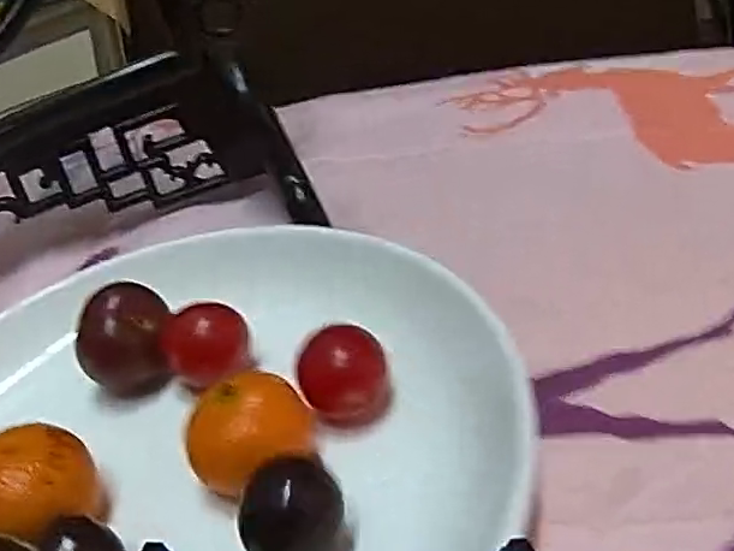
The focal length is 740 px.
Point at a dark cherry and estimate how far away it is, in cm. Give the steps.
Position in the image: (292, 513)
Opposite edges: (239, 533), (345, 509)
Apparent size = √((345 − 239)² + (533 − 509)²) = 109 px
Physical size ≈ 2.7 cm
Depth = focal length × physical size / apparent size = 740 × 2.7 / 109 = 18.3 cm
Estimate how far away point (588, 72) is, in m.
0.429
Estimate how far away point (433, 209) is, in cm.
34.0
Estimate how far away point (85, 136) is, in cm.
36.5
